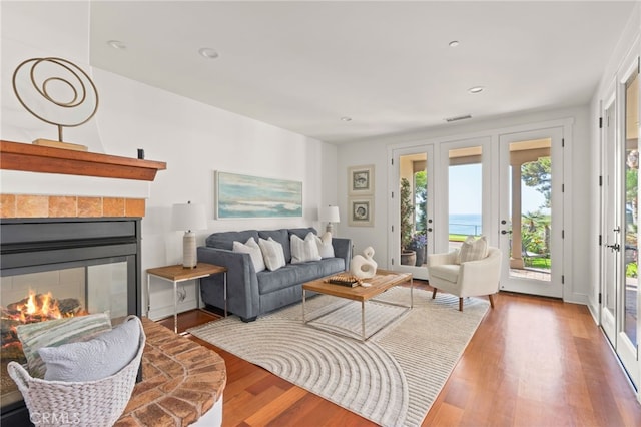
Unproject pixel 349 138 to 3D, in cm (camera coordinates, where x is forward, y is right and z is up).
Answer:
(571, 52, 137)

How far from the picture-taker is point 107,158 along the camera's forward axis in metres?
1.34

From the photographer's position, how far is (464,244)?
4.00m

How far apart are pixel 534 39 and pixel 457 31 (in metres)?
0.65

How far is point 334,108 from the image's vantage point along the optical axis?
159 inches

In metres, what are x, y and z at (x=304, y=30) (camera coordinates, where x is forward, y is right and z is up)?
(2.28, -0.11, 1.34)

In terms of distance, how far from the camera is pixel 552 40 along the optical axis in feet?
7.94

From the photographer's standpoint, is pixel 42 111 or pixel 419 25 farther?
pixel 419 25

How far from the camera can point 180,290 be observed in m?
3.60

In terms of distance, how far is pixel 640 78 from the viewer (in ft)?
6.54

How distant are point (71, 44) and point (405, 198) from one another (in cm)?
471

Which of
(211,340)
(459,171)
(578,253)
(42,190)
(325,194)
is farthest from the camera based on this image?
(325,194)

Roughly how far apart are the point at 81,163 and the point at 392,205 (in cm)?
480

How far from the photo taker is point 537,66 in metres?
2.86

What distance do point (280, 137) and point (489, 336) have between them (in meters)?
3.85

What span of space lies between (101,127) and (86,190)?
6.86 feet

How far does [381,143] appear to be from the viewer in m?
5.63

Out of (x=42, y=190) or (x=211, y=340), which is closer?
(x=42, y=190)

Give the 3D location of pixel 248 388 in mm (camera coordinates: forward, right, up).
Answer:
(2037, -469, -1145)

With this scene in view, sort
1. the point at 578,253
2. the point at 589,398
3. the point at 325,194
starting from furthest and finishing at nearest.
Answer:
1. the point at 325,194
2. the point at 578,253
3. the point at 589,398

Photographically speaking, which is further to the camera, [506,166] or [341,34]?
[506,166]

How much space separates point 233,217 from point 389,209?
2752 mm

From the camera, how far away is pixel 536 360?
7.86 feet
